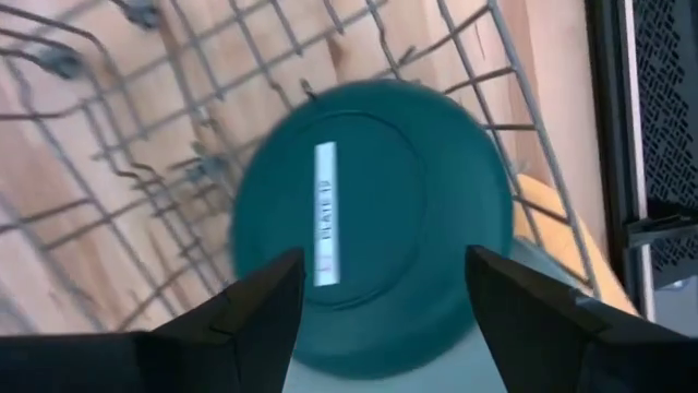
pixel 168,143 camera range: 30 cm
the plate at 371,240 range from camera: 19 cm
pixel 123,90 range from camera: 29 cm
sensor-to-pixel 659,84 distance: 31 cm
